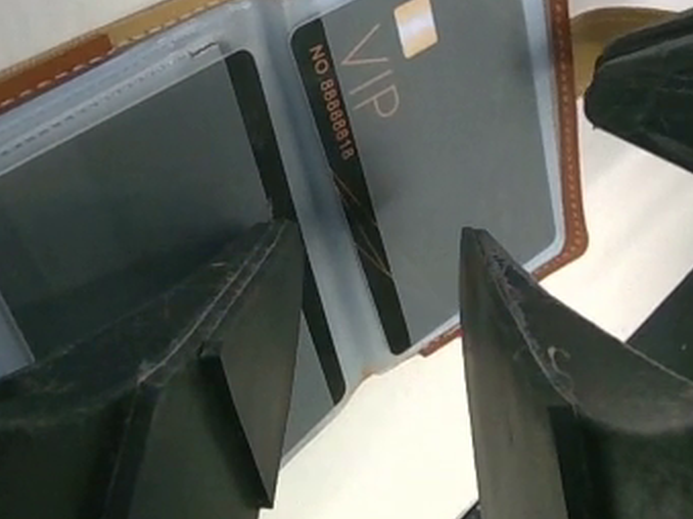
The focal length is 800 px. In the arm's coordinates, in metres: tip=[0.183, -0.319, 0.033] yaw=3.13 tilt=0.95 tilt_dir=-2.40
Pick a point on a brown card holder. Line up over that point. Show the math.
Brown card holder: pixel (176, 70)
Going straight down, the gripper lands at: (331, 217)
Gap right in the picture ≈ -0.029 m
Gap up in the picture ≈ 0.033 m
Picture right, in the arm's axes = (cos(yaw), sin(yaw)) = (cos(3.13), sin(3.13)) = (-1.000, 0.012)
Picture up, in the arm's axes = (-sin(yaw), cos(yaw)) = (-0.012, -1.000)
Move = gap right × picture right + gap up × picture up = -0.029 × (-1.000, 0.012) + 0.033 × (-0.012, -1.000) = (0.029, -0.033) m
Goal = tip + move = (0.183, -0.319) + (0.029, -0.033) = (0.212, -0.352) m
Length of the move = √(0.029² + (-0.033)²) = 0.044 m
Lined up to begin with (within 0.02 m)? 0.044 ≥ 0.02, so no
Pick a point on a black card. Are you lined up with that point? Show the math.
Black card: pixel (442, 131)
Going straight down, the gripper lands at: (331, 217)
Gap right in the picture ≈ 0.027 m
Gap up in the picture ≈ 0.012 m
Picture right, in the arm's axes = (cos(yaw), sin(yaw)) = (cos(3.13), sin(3.13)) = (-1.000, 0.012)
Picture up, in the arm's axes = (-sin(yaw), cos(yaw)) = (-0.012, -1.000)
Move = gap right × picture right + gap up × picture up = 0.027 × (-1.000, 0.012) + 0.012 × (-0.012, -1.000) = (-0.027, -0.012) m
Goal = tip + move = (0.183, -0.319) + (-0.027, -0.012) = (0.156, -0.331) m
Length of the move = √((-0.027)² + (-0.012)²) = 0.030 m
Lined up (within 0.02 m)? 0.030 ≥ 0.02, so no
